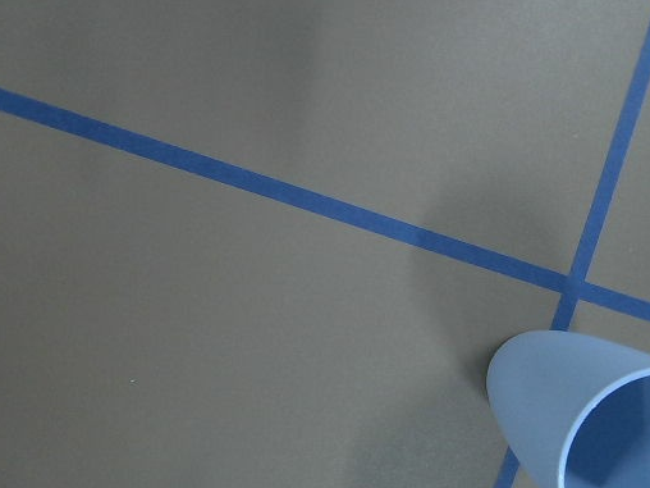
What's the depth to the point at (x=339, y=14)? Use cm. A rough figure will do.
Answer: Close to 29 centimetres.
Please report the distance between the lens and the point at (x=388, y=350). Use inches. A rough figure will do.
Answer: I'd estimate 12 inches.
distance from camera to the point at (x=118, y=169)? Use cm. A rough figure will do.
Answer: It's 29 centimetres away.
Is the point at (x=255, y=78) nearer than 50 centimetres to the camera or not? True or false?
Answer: True
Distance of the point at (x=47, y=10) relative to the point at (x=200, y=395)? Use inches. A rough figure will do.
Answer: 8 inches or so.
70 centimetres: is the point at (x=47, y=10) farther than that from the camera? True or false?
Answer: False
